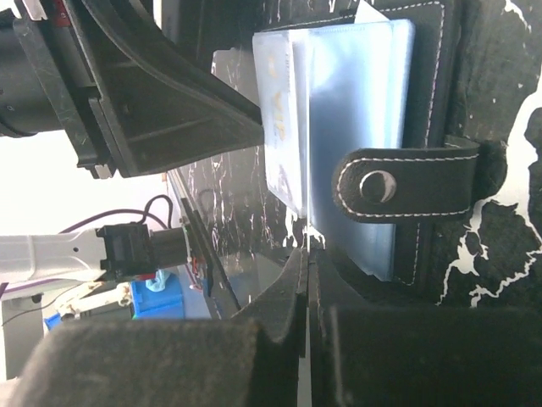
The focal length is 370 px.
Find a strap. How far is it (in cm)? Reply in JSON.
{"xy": [397, 186], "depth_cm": 10.6}
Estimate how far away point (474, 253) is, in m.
0.117
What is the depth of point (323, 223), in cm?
18.8
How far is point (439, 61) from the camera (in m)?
0.114
